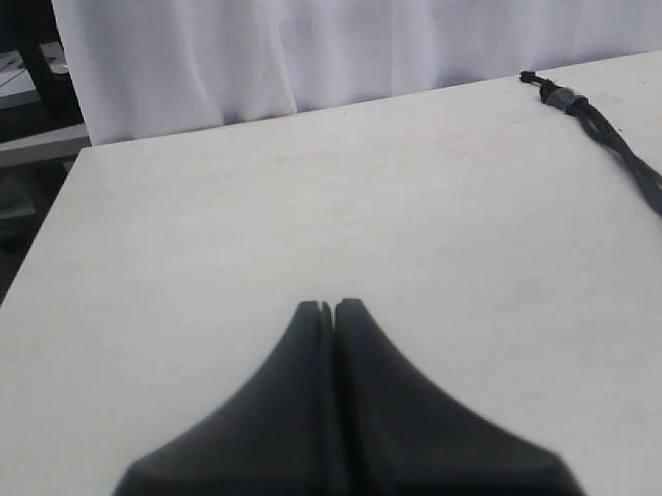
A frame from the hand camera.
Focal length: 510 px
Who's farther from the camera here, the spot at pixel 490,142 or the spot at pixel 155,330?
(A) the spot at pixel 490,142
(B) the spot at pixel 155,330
A
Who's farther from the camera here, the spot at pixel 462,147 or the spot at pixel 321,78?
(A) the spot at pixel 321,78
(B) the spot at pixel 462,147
A
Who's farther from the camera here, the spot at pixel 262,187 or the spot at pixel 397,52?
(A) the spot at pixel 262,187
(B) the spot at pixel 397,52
B
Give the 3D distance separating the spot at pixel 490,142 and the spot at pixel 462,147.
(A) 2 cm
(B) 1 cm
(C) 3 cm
C
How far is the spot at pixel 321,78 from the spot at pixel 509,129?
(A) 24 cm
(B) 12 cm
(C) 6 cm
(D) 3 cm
A
